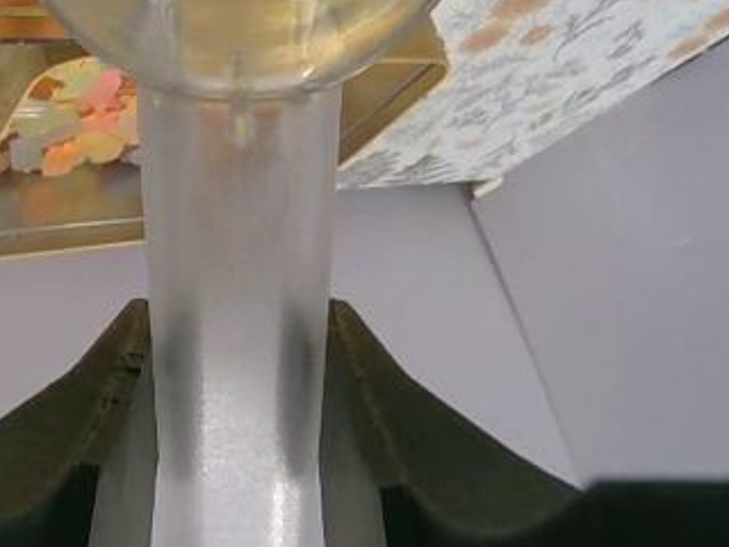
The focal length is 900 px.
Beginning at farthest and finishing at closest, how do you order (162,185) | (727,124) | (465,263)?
1. (465,263)
2. (727,124)
3. (162,185)

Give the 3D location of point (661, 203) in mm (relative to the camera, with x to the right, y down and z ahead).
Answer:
(229, -56, 728)

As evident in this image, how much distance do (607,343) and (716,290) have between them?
10.2 cm

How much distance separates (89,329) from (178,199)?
0.096 ft

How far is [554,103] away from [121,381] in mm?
583

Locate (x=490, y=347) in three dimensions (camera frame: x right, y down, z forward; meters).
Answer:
(0.105, 0.061, 0.793)

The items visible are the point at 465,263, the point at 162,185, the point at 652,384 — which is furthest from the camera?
the point at 465,263

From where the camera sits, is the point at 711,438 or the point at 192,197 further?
the point at 711,438

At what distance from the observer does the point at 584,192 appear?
0.772 metres

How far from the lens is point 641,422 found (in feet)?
2.498

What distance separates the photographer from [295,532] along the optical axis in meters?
0.140

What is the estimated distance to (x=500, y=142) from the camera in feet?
2.303

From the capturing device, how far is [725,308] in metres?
0.704

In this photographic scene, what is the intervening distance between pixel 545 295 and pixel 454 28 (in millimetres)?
383

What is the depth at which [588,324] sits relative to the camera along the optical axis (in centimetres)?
78.3

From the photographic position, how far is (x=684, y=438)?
737mm

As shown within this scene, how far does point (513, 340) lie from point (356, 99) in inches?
17.74

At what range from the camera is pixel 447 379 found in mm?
102

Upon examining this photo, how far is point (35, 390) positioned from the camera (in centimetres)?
9.4

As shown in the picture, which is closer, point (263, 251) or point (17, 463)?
point (17, 463)

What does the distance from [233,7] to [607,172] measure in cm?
70.2

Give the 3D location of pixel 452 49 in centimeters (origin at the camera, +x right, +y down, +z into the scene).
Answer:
(4.8, -12.4, 49.5)
